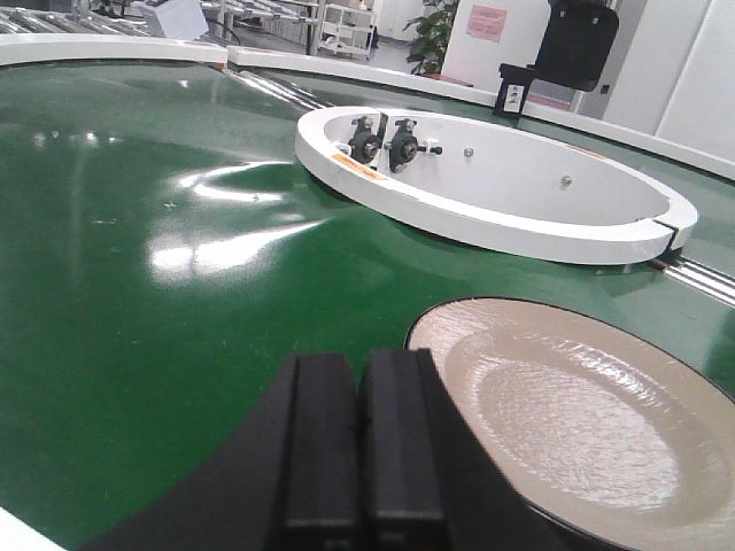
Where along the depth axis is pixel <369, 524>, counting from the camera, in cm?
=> Depth: 7.5 cm.
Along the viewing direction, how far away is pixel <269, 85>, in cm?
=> Pixel <269, 85> sits about 121.1 cm away.
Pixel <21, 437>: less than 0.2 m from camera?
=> No.
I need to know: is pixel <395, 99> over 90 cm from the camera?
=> Yes.
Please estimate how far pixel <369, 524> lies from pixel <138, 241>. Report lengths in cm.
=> My estimate is 44.8 cm.
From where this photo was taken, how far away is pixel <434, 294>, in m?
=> It's about 0.506 m away.
